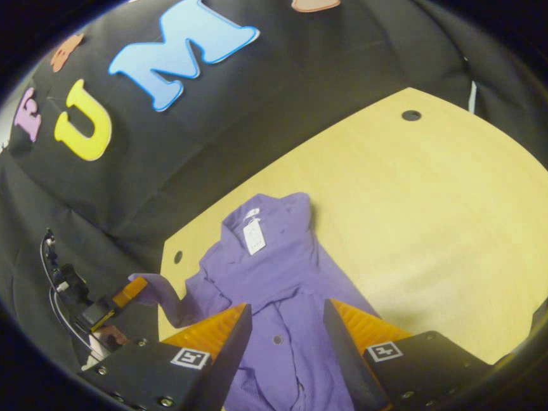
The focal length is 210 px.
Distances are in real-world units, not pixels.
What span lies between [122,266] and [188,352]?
1.181 meters

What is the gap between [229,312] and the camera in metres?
0.123

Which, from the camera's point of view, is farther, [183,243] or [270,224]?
[183,243]

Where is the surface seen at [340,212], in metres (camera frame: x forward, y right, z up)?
(0.379, 0.130, -0.014)

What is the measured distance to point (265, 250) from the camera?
41.0 cm

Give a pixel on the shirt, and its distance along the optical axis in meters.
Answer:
[279,271], 0.354 meters

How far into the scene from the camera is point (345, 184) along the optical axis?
0.414m

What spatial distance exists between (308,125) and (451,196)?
44.1 cm

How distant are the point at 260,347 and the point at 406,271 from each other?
27.7cm

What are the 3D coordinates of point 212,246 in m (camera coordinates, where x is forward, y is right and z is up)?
(0.552, -0.178, -0.131)

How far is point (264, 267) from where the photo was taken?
1.261 feet

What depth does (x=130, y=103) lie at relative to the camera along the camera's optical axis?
398 millimetres

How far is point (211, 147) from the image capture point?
0.564m

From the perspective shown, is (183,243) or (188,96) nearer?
(188,96)

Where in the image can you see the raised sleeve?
(158, 292)

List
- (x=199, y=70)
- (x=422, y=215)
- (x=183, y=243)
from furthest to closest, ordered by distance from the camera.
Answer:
(x=183, y=243), (x=199, y=70), (x=422, y=215)

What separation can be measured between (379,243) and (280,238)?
0.188 metres

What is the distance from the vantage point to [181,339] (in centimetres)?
8.0

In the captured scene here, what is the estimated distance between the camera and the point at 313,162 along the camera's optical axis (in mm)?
522
